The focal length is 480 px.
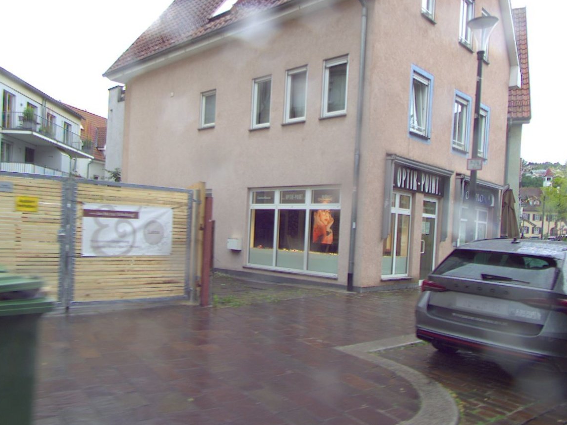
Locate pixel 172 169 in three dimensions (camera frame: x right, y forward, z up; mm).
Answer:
(-3528, 15052, 1296)

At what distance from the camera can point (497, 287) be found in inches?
202

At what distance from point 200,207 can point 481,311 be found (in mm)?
4546

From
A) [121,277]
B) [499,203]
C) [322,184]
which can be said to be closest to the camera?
[121,277]

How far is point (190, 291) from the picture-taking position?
8120mm

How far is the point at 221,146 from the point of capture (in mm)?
13600

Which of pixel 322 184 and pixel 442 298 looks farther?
pixel 322 184

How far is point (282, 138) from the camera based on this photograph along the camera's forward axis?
12130mm

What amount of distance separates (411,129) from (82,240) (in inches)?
333

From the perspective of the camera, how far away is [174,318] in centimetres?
782

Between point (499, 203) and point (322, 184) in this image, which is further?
point (499, 203)

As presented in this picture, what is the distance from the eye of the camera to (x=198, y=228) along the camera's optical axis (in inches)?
317

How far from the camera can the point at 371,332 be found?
11.1 meters

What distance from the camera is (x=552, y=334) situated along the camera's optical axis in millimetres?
4811

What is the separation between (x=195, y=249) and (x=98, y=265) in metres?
1.71

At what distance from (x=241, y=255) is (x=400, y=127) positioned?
16.4 ft

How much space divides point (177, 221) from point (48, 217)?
210 centimetres

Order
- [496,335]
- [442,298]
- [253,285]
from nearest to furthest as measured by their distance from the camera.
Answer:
[496,335] < [442,298] < [253,285]

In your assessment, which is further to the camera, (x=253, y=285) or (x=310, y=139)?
(x=310, y=139)

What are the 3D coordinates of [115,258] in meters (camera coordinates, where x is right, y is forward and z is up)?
(-2.58, 7.17, -0.67)

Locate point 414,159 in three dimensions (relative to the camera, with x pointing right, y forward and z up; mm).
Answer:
(3059, 11976, 1205)

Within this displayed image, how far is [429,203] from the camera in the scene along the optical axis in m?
13.7

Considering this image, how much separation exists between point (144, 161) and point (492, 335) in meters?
13.3
